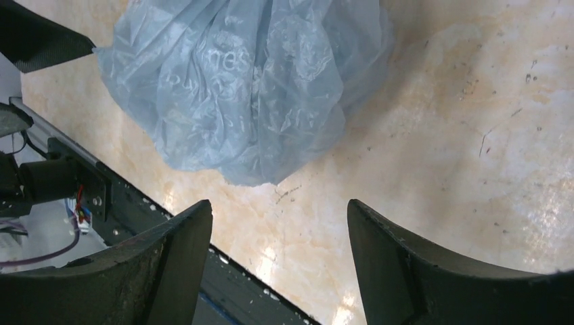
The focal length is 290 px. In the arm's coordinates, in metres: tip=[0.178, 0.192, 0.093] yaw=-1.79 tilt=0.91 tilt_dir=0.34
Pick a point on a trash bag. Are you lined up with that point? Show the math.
Trash bag: pixel (239, 77)
Where the gripper would land, going straight down: (343, 180)
Gap right in the image ~ -0.024 m
Gap up in the image ~ 0.064 m
Image right, in the arm's axes = (cos(yaw), sin(yaw)) = (cos(-1.79), sin(-1.79)) = (-0.217, -0.976)
Image up, in the arm's axes = (-sin(yaw), cos(yaw)) = (0.976, -0.217)
Move = gap right * image right + gap up * image up = -0.024 * (-0.217, -0.976) + 0.064 * (0.976, -0.217) = (0.068, 0.010) m
New position = tip + move = (0.178, 0.192) + (0.068, 0.010) = (0.246, 0.202) m
Distance to move = sqrt(0.068**2 + 0.010**2) = 0.069 m
Lined up (within 0.02 m)? 0.069 >= 0.02, so no
